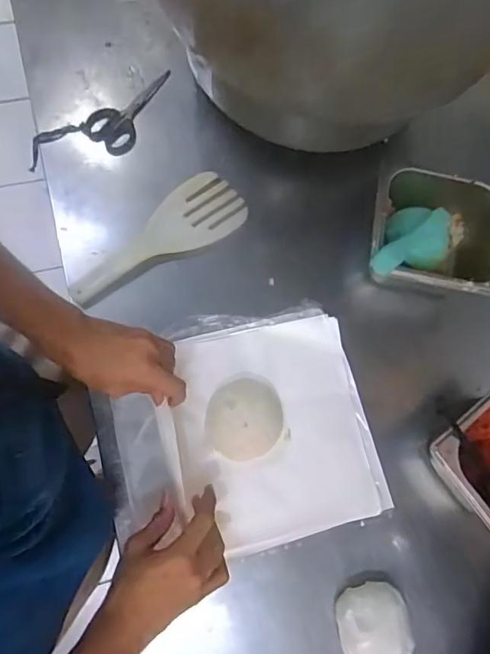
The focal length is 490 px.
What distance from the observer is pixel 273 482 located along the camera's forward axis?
1.931ft

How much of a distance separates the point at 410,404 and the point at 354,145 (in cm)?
36.8

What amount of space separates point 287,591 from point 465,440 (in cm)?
30.4

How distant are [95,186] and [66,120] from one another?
9.9 cm

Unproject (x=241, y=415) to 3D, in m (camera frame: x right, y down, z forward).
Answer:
(-0.004, 0.103, 0.563)

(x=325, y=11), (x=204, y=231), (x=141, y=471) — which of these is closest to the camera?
(x=325, y=11)

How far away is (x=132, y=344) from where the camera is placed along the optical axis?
1.597 ft

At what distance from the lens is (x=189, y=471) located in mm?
585

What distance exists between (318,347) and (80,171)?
415 millimetres

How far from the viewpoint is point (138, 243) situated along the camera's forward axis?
2.110 ft

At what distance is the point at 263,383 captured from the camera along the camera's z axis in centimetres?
61.2

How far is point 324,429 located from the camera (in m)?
0.609

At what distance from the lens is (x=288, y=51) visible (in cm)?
46.1

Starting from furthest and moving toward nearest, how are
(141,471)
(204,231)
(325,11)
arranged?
(204,231)
(141,471)
(325,11)

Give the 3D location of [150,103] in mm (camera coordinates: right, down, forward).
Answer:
(-137, -324, 710)

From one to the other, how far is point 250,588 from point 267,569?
32 millimetres

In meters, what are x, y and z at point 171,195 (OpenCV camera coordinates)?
(-0.102, -0.181, 0.673)

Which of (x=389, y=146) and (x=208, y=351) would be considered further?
(x=389, y=146)

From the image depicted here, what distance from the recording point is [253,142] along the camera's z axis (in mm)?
726

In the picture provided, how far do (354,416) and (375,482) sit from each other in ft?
0.271

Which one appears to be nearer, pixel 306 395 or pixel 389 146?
pixel 306 395

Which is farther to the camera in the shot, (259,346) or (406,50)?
(259,346)

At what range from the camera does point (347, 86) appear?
1.605ft
